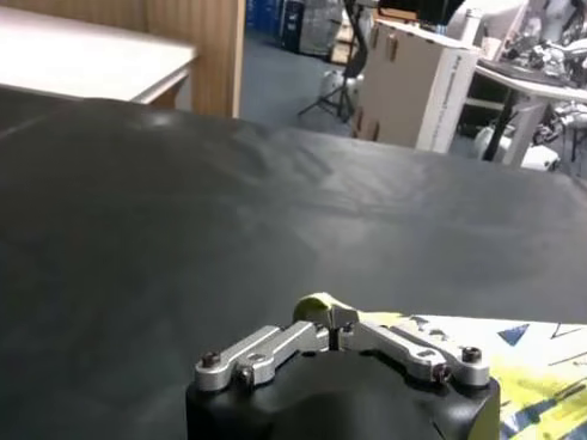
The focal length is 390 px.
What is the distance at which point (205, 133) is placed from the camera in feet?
1.548

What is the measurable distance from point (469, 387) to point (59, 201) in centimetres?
30.8

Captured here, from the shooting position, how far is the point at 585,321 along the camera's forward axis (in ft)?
0.902

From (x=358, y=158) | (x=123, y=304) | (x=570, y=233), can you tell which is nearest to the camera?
(x=123, y=304)

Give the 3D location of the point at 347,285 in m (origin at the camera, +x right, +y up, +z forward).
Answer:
(0.038, -0.046, 0.275)

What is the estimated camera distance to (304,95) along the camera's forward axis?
3.993 meters

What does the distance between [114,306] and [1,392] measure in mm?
63

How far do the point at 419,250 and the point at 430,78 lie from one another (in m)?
0.920

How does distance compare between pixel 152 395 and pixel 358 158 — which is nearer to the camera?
pixel 152 395

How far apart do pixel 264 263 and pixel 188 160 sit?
6.86 inches

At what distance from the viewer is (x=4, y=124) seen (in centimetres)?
41.2

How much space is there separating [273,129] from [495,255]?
31.1 centimetres

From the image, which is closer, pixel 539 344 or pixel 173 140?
pixel 539 344

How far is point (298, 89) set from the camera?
4150 mm

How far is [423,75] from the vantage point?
114.1 cm

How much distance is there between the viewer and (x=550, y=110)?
6.693 feet

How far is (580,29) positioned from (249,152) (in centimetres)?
299.3

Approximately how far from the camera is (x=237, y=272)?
270mm

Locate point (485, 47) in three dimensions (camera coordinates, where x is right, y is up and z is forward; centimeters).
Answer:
(83.1, 74.5, 164.5)

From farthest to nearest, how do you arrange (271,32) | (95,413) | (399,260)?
(271,32) → (399,260) → (95,413)

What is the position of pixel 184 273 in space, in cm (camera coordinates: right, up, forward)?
(-7.1, -3.5, 26.2)

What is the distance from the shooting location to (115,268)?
0.840ft

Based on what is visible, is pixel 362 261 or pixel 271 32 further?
pixel 271 32
